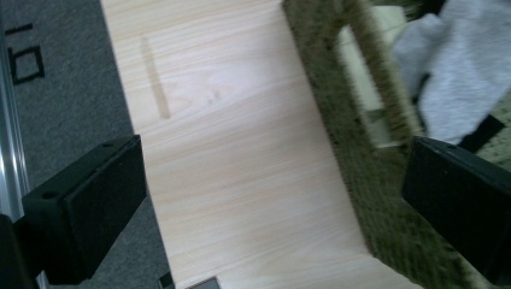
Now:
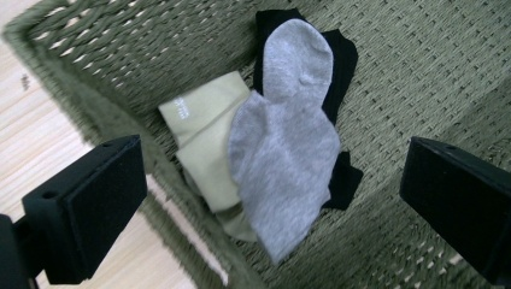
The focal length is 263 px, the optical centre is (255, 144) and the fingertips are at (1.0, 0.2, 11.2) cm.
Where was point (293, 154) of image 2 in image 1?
[475, 63]
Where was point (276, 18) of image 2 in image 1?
out of view
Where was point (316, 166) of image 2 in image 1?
[500, 78]
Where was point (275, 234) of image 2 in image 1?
[439, 124]
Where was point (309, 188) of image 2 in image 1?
[483, 95]
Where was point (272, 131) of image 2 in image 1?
[456, 41]
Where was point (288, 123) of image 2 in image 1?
[478, 36]
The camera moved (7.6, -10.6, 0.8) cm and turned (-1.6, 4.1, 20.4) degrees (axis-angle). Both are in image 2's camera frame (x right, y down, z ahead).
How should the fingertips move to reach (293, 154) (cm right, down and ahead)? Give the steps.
Same point in image 1: (475, 63)
Lens distortion: small
Without the rotation = (475, 63) rotated by (1.6, -4.1, -20.4) degrees = (407, -7)
Parallax in y = -7 - 154 = -161 px
Pixels from centre = -7 - 144 = -151 px
Depth = (focal length * move down - pixels from centre * move ahead) / parallax = (263 * (-10.6) - (-151) * 0.8) / (-161) = (-2787.8 - (-120.8)) / (-161) = -2667 / (-161) = 16.6 cm
Right of the camera = (x - centre x) * depth / focal length = (293 - 255) * 16.6 / 263 = 2.4 cm
Down from the camera = (y - centre y) * depth / focal length = (154 - 144) * 16.6 / 263 = 0.6 cm
From the fingertips = (right, down, depth) - fingertips = (2.4, 0.6, 16.6) - (1.0, 0.2, 11.2) = (1.4, 0.4, 5.4) cm
Between the fingers? no
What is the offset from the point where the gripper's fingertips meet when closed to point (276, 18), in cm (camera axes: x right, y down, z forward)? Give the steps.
Same point in image 1: out of view, so can't triangulate
Depth by eye ~ 21.9 cm
Right of the camera = (x - centre x) * depth / focal length = (276 - 255) * 21.9 / 263 = 1.7 cm
Down from the camera = (y - centre y) * depth / focal length = (18 - 144) * 21.9 / 263 = -10.5 cm
From the fingertips = (right, down, depth) - fingertips = (1.7, -10.5, 21.9) - (1.0, 0.2, 11.2) = (0.7, -10.7, 10.7) cm
Between the fingers? no
